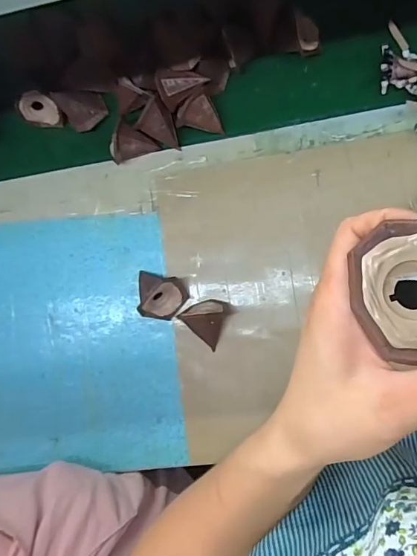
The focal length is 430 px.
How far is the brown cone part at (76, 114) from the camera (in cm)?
61.3
